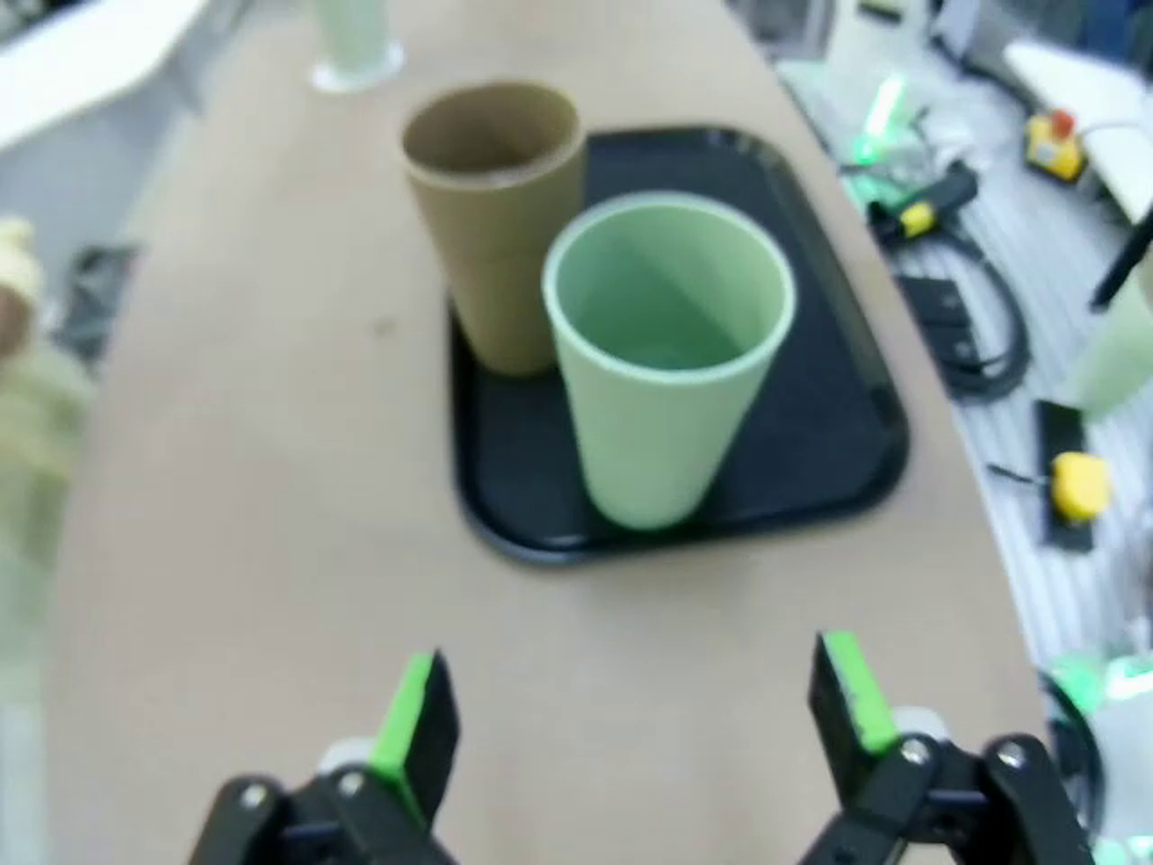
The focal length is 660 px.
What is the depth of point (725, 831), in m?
0.270
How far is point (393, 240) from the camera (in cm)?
45.3
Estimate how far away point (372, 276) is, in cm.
43.7
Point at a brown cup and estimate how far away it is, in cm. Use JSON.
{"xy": [496, 217], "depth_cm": 26.5}
